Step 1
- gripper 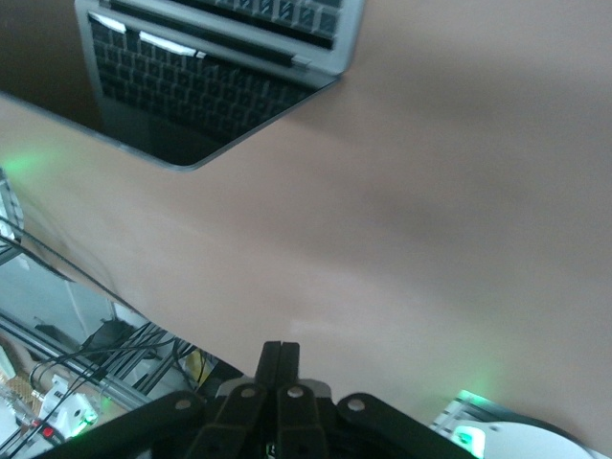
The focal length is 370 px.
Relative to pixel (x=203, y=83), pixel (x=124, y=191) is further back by 272 mm.
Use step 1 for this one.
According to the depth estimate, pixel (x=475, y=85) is 278 mm from the camera.
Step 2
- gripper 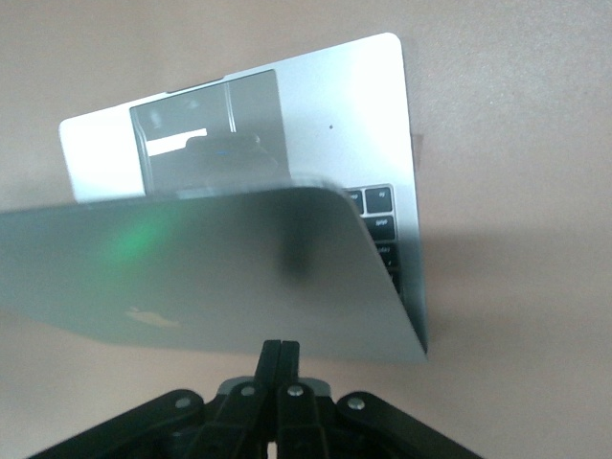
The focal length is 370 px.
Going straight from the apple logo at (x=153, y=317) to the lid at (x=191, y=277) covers 91 mm.
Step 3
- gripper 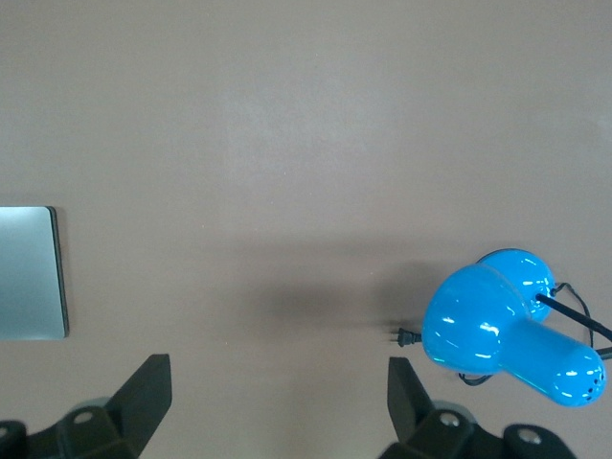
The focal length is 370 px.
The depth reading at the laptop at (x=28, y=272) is 568 mm.
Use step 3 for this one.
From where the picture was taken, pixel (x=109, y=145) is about 549 mm away.
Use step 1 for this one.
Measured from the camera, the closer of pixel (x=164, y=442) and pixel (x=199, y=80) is pixel (x=164, y=442).
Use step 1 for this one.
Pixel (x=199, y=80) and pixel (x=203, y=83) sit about 5 mm from each other.
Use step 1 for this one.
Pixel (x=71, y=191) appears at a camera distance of 594 mm.
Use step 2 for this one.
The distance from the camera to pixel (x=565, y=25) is 198 mm.
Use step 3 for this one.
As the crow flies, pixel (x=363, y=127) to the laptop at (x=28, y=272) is 556 mm.
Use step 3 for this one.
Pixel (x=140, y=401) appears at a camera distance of 121 mm.
